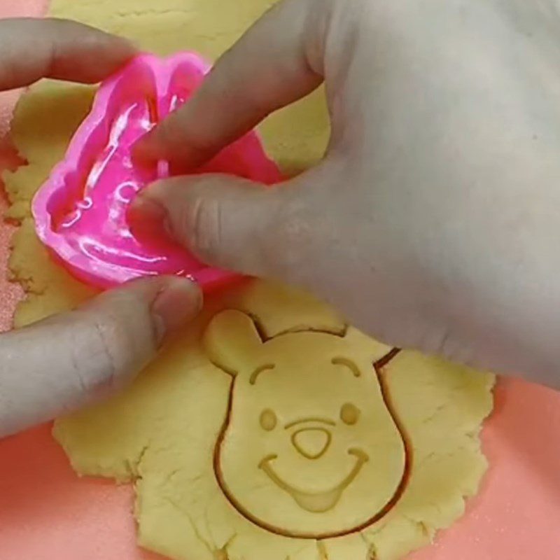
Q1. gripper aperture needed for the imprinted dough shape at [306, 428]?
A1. 1.8 inches

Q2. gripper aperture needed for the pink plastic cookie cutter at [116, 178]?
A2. 2.5 inches

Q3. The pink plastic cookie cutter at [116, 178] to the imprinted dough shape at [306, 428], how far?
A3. 3.2 inches

